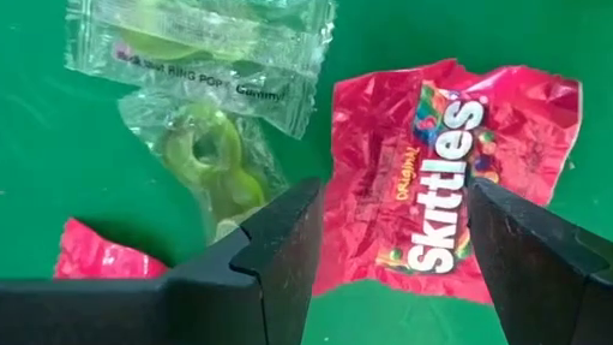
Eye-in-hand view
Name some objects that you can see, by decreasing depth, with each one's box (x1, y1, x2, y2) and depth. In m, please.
red candy wrapper: [54, 219, 168, 279], 0.134 m
yellow-green round object: [163, 103, 242, 185], 0.126 m
red candy wrapper: [314, 60, 582, 303], 0.114 m

